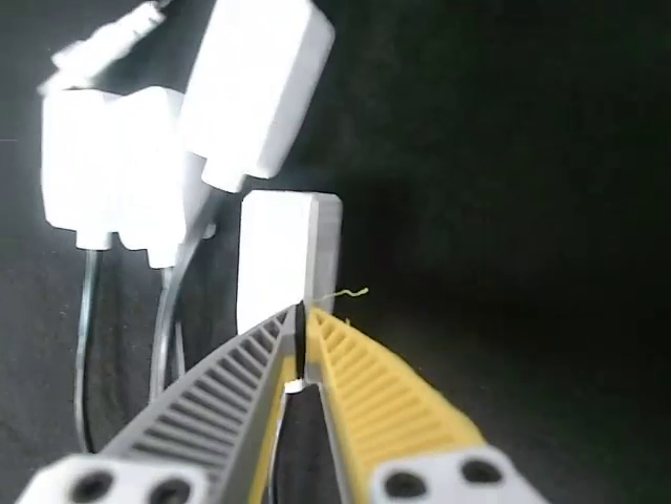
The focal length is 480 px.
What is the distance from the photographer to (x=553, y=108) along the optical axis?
0.409 feet

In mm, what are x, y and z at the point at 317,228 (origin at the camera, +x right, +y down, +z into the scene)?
(-2, -5, 137)

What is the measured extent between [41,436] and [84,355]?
0.06 metres

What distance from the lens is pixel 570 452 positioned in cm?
13.1

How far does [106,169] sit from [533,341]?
148mm

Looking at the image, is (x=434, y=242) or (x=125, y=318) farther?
(x=125, y=318)

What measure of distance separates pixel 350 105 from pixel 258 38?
0.03m

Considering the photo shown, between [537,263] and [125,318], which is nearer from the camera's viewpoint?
[537,263]

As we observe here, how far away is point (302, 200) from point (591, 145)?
77mm

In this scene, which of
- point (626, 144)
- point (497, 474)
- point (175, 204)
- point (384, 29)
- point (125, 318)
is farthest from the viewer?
point (125, 318)

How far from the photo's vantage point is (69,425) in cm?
21.2

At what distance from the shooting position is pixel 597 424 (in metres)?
0.13

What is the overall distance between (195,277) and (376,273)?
0.07 m

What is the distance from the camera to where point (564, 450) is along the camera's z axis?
0.13 m

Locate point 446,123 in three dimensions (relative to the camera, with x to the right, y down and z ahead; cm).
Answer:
(3.4, -3.5, 13.5)

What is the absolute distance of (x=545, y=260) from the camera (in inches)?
5.07

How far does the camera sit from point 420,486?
7.0 cm

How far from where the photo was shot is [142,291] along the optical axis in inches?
7.38

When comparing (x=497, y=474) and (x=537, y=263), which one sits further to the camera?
(x=537, y=263)

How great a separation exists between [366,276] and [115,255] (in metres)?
0.10

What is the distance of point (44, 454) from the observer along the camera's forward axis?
0.721ft

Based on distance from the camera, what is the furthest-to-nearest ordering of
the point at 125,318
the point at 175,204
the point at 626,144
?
the point at 125,318 > the point at 175,204 > the point at 626,144

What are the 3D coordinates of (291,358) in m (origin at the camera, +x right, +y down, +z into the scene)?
(-0.008, 0.028, 0.118)
